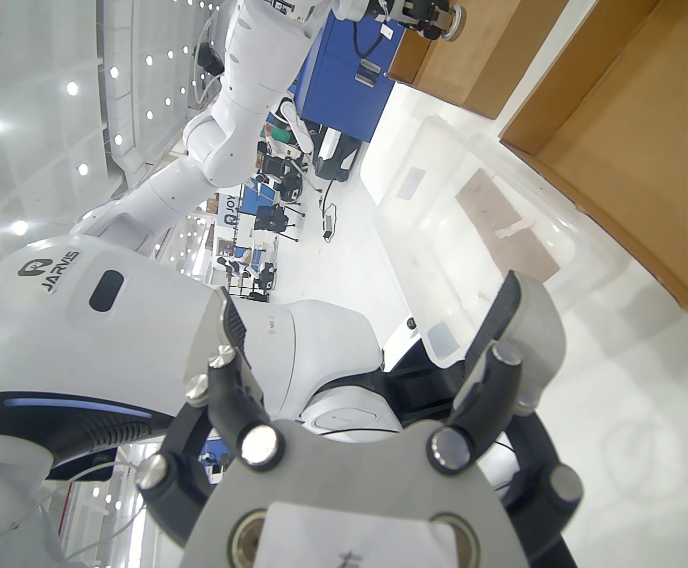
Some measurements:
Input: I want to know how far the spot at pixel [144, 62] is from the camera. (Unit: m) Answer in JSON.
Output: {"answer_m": 3.84}
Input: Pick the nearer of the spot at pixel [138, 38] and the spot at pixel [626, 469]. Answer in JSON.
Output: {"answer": "spot at pixel [626, 469]"}
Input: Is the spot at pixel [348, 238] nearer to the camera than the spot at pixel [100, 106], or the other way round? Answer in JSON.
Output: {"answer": "spot at pixel [348, 238]"}
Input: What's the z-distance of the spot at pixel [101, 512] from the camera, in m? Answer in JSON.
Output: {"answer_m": 2.85}
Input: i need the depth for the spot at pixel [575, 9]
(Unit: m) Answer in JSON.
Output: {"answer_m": 0.28}
